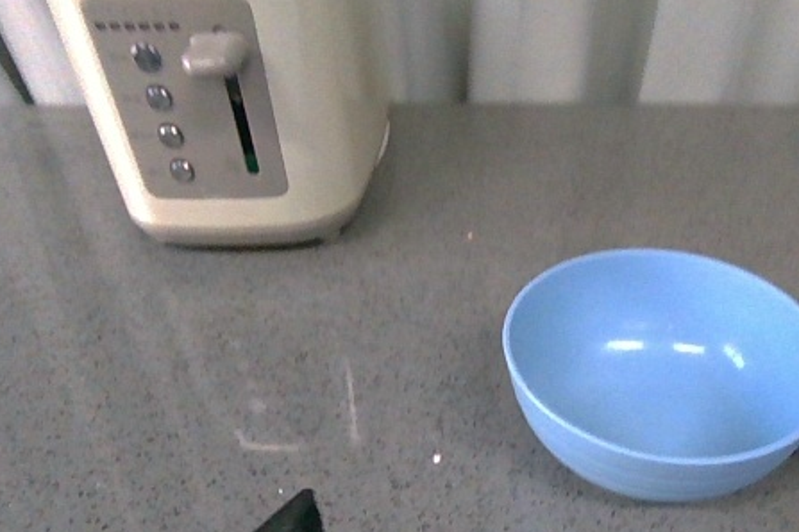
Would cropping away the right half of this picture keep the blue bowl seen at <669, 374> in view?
no
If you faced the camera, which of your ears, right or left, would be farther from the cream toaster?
left
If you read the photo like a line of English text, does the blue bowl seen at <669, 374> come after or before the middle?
after
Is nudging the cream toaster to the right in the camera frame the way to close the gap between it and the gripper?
yes
